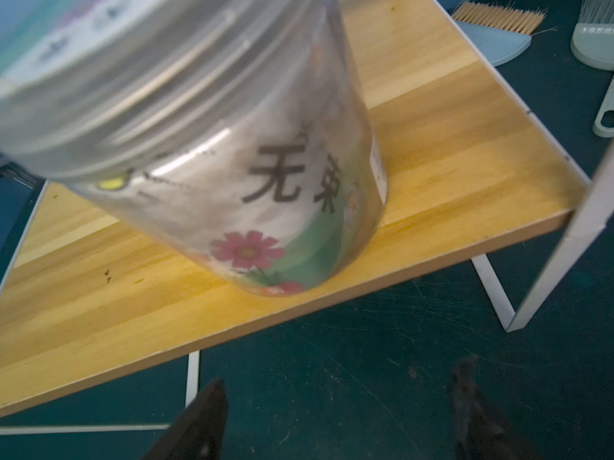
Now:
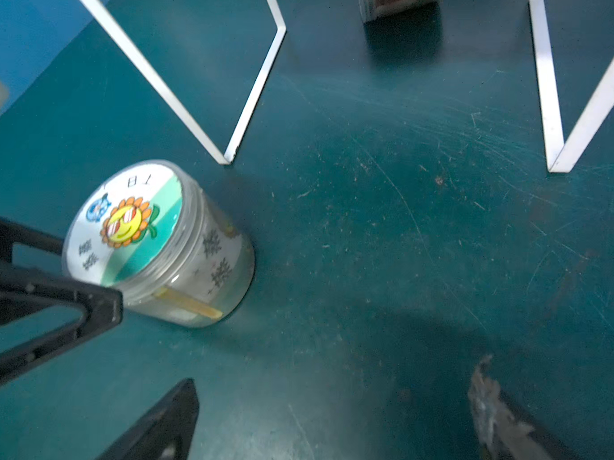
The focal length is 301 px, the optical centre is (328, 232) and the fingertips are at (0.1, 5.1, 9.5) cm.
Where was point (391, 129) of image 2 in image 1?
[346, 321]
